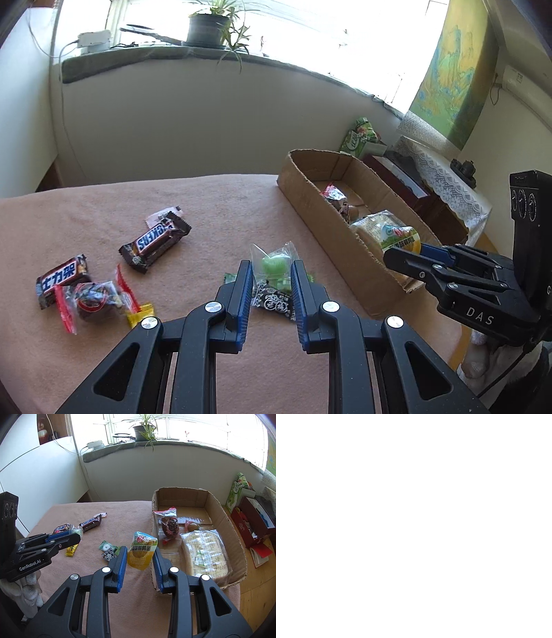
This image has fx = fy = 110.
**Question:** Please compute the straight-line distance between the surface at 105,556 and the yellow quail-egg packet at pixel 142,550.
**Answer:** Approx. 14.1 cm.

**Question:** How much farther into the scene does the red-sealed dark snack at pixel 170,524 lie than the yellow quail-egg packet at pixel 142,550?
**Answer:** Approx. 10.0 cm.

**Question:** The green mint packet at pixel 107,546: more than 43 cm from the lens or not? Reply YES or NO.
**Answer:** NO.

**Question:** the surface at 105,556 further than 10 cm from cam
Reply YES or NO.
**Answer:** YES.

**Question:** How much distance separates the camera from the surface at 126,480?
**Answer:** Approx. 70.6 cm.

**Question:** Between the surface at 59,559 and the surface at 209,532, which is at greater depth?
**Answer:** The surface at 59,559.

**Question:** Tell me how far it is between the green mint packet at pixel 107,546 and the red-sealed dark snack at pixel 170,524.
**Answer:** Approx. 14.8 cm.

